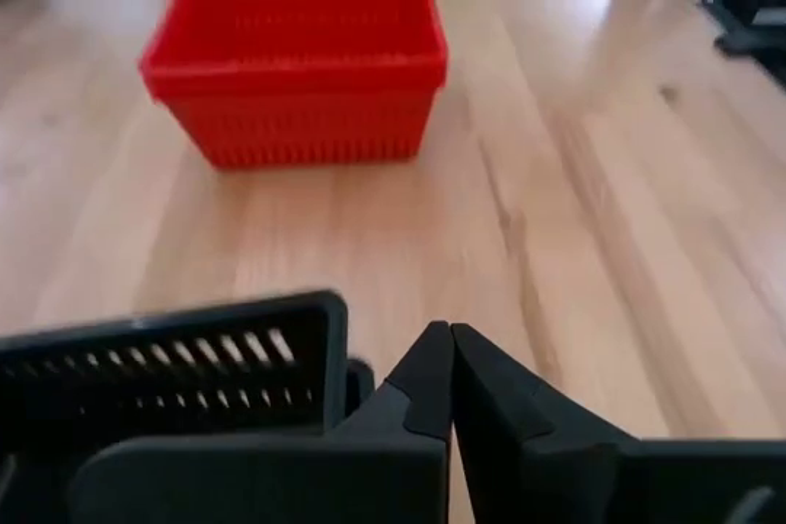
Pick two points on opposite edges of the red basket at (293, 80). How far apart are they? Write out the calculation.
Actual size ~ 14.5 cm
Edge pixels: (147, 84), (440, 84)
Size in the image = 440 - 147 = 293 px
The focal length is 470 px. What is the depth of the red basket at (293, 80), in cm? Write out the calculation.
Distance from the camera = focal length * actual size / size in the image = 470 * 14.5 / 293 = 23.3 cm
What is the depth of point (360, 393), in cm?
13.9
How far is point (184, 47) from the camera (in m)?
0.269
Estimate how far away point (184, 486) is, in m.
0.036
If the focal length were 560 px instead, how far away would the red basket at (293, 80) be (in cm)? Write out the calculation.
Distance from the camera = focal length * actual size / size in the image = 560 * 14.5 / 293 = 27.7 cm
